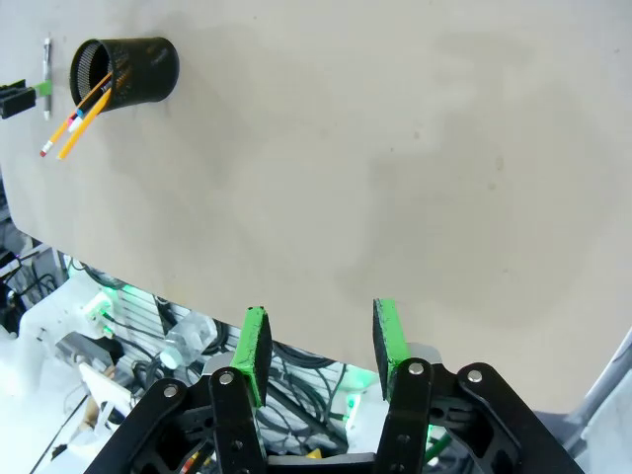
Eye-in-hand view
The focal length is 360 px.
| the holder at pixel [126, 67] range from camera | 283 millimeters |
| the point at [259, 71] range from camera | 323 millimeters |
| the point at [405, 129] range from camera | 303 millimeters |
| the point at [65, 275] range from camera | 2287 millimeters |
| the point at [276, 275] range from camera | 421 millimeters |
